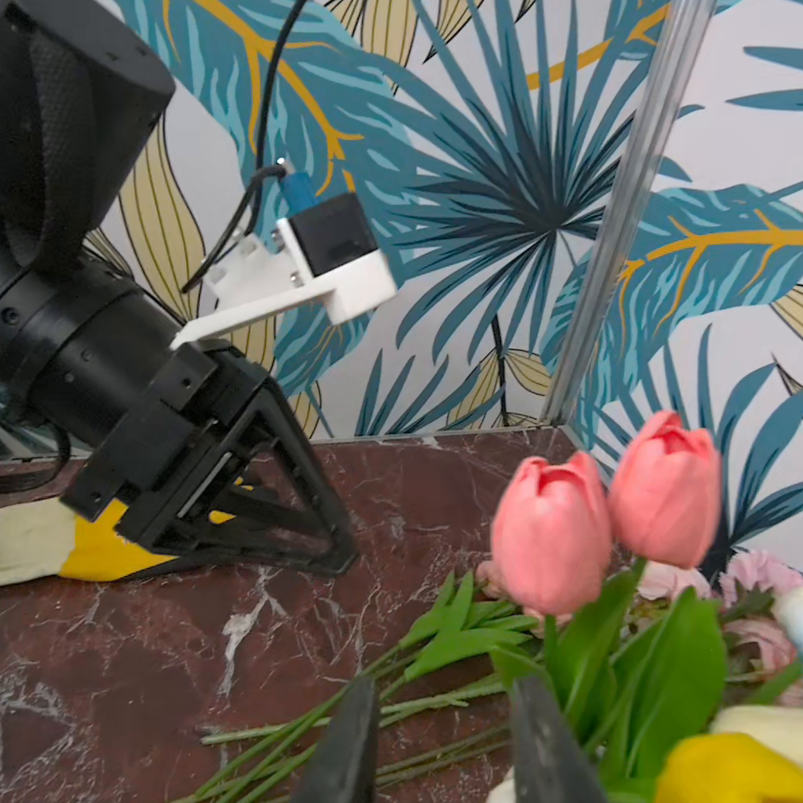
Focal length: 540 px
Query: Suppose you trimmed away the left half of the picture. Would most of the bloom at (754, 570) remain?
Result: yes
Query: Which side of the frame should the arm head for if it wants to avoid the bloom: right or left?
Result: left
